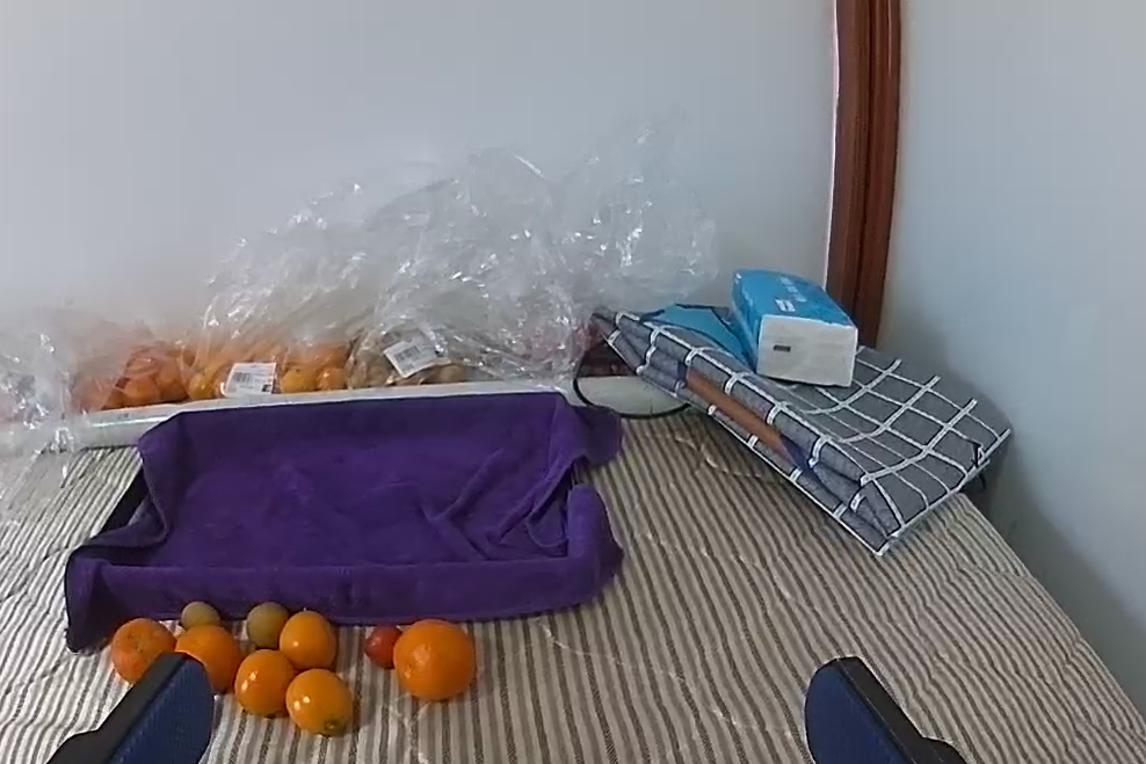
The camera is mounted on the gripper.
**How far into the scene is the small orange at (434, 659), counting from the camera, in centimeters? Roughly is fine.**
It's roughly 35 cm from the lens.

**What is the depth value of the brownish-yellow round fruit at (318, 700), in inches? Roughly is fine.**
13 in, roughly.

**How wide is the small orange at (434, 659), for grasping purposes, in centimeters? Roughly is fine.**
It's about 4 cm across.

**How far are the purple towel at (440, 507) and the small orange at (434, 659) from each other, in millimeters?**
It's about 153 mm.

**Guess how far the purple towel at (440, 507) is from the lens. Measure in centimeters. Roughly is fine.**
Approximately 48 cm.

